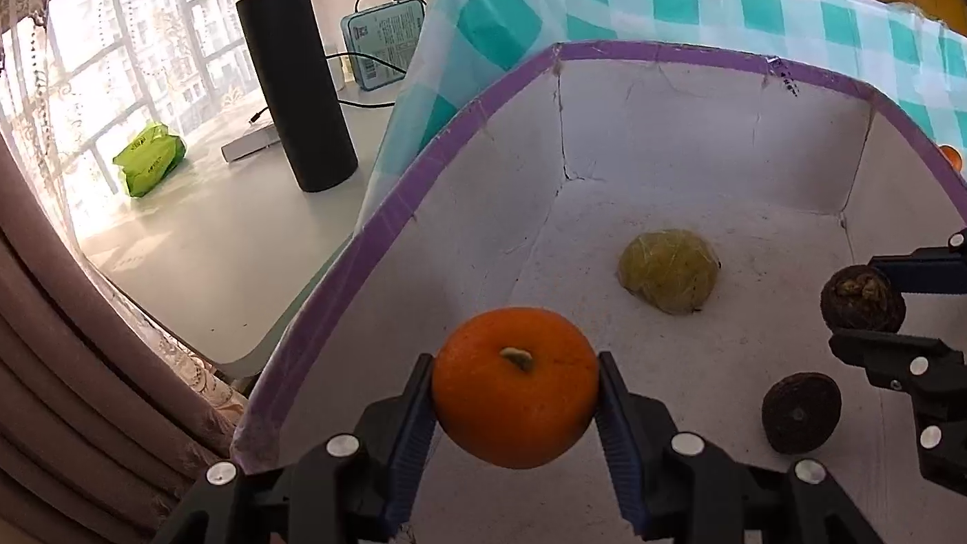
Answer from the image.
Query: width of the small orange at 513,378 (centimetres)?
Result: 4.1 centimetres
Query: Which has more distance from the camera: the black flask or the green packet?
Result: The green packet
Query: Guess how far the small orange at 513,378 is from the lens. Use centimetres.
Result: 9.5 centimetres
Query: I'd like the distance from the camera to the dark brown wrinkled fruit at 800,411. Use centimetres.
Result: 15.8 centimetres
